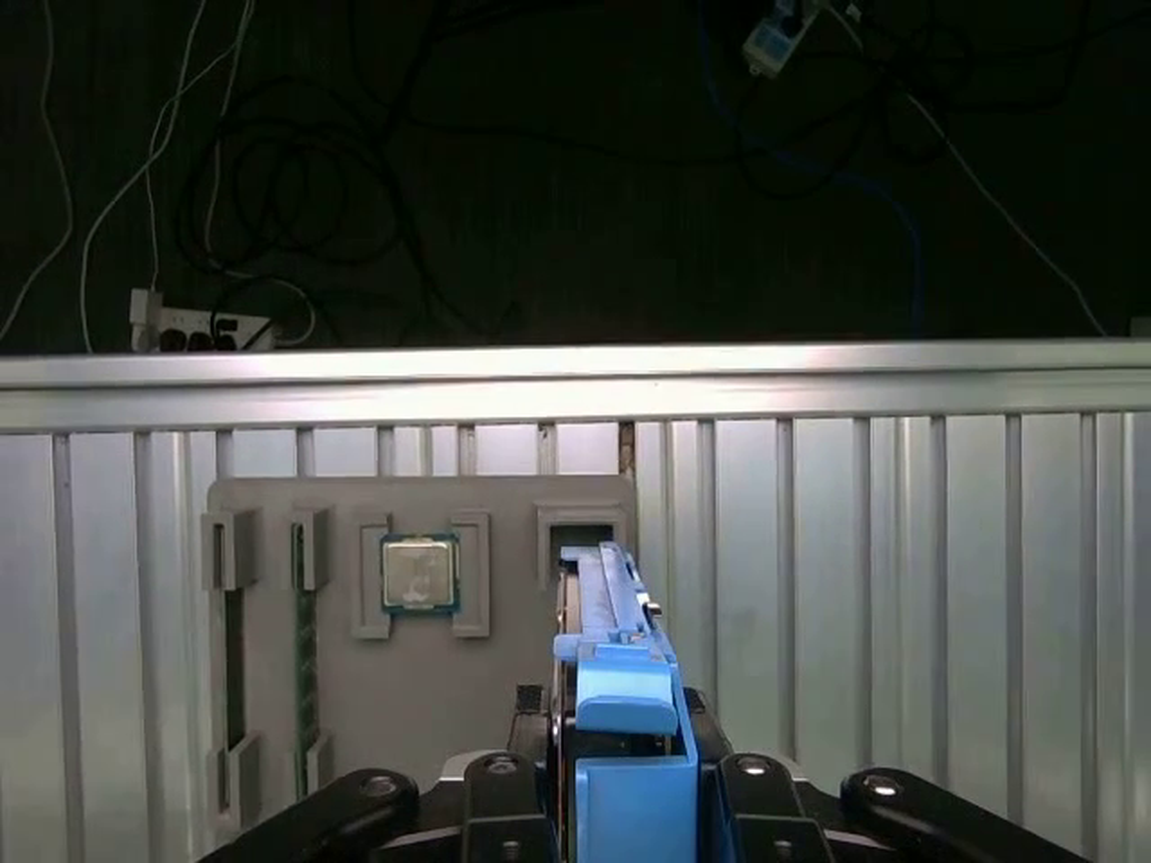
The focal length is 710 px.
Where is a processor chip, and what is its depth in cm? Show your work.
Position in the image: (418, 574)
Opposite edges: (419, 536), (419, 612)
Size in the image = 612 - 536 = 76 px
Real size ≈ 3.6 cm
Distance = focal length × real size / size in the image = 710 × 3.6 / 76 = 33.6 cm
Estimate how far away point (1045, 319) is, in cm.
121.0
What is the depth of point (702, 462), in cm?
35.8
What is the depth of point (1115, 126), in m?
1.205
